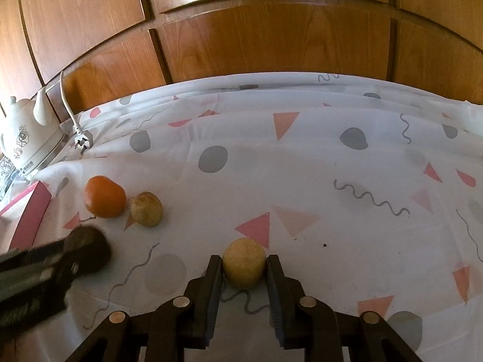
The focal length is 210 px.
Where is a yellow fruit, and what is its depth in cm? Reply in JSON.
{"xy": [243, 255], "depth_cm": 11.0}
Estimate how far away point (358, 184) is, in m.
0.151
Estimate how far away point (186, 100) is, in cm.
29.0
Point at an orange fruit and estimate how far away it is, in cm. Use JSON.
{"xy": [104, 196], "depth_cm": 14.7}
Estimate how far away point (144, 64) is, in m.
0.291
